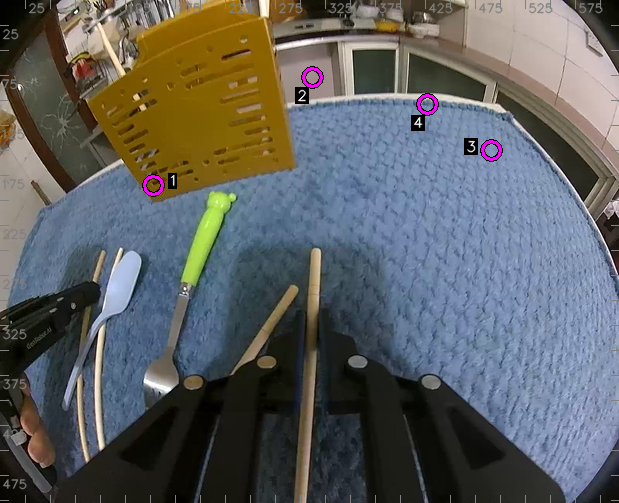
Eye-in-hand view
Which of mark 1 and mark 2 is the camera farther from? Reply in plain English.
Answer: It would be mark 2.
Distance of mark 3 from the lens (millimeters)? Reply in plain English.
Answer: Depth: 190 millimetres.
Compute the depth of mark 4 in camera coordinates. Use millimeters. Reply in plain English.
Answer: Maybe 245 millimetres.
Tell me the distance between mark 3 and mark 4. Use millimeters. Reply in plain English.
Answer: Estimated: 111 millimetres.
